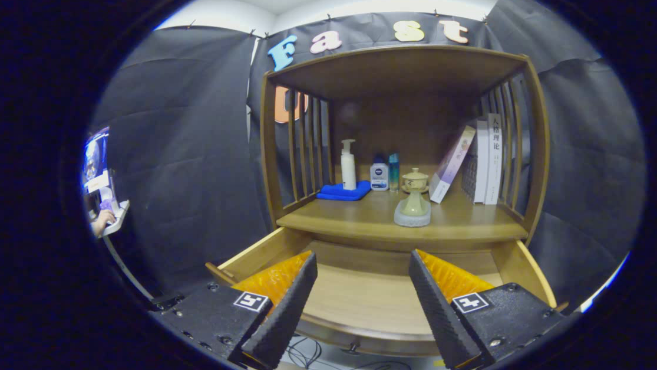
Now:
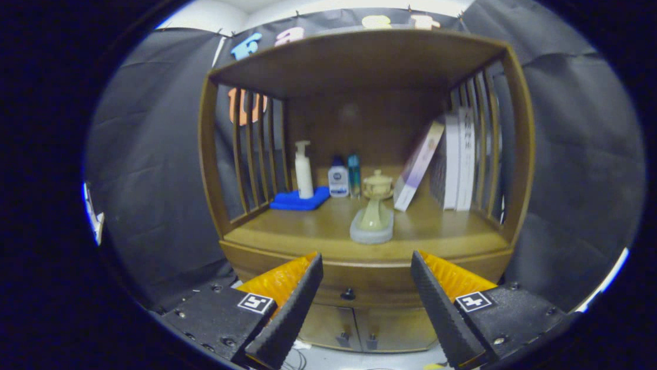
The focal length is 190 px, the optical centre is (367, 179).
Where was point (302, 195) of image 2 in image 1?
[347, 187]
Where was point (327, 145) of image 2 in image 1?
[370, 143]
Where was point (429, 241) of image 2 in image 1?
[460, 227]
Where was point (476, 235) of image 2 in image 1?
[502, 224]
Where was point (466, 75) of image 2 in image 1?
[494, 84]
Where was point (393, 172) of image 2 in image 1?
[430, 169]
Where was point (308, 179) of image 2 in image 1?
[352, 173]
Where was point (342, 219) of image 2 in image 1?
[383, 209]
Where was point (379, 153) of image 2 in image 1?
[416, 152]
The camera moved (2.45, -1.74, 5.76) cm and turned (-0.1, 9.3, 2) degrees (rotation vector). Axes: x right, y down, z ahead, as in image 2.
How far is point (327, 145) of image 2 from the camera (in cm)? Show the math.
Match in image 1: (370, 143)
Lens distortion: small
With the camera's turn undone = (370, 143) rotated by (0.1, -9.3, -2) degrees = (338, 143)
Disparity in x = 338 − 327 = 11 px
Pixels from centre = 338 − 367 = -29 px
Depth = (focal length × move right − pixels from centre × move ahead) / disparity = (190 × 2.45 − (-29) × 5.76) / 11 = (465.5 − (-167.04)) / 11 = 632.54 / 11 = 57.5 cm
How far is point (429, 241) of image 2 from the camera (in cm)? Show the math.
Match in image 1: (460, 227)
Lens distortion: too large to triangulate
Estimated depth ≈ 29.1 cm
